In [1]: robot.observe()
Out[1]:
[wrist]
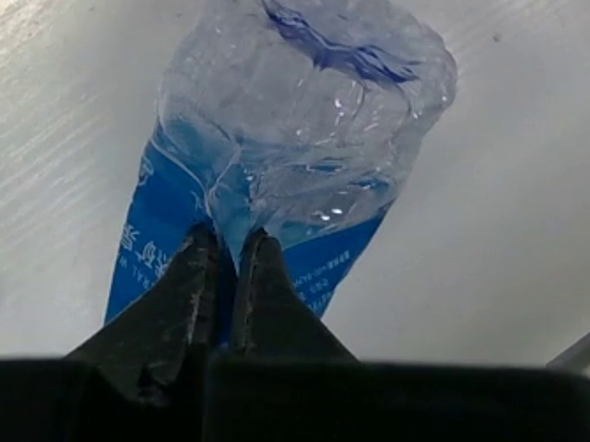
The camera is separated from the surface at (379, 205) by 167 millimetres.
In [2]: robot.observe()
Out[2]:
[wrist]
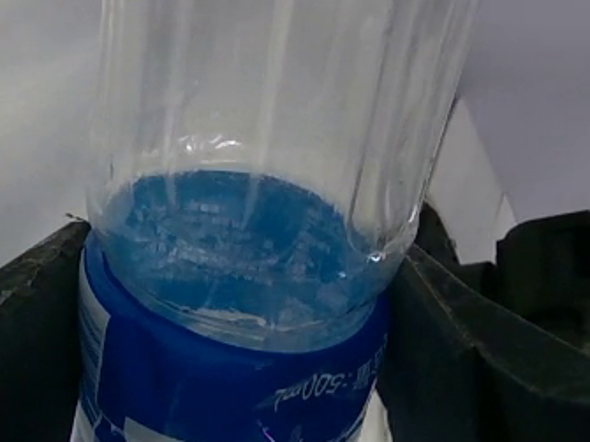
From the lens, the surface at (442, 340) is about 96 millimetres away.
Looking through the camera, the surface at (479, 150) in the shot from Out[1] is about 255 millimetres away.
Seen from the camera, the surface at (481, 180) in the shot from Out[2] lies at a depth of 756 millimetres.
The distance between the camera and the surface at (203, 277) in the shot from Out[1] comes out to 113 millimetres.
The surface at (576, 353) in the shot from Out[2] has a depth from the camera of 88 millimetres.
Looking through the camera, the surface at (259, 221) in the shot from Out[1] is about 147 millimetres away.
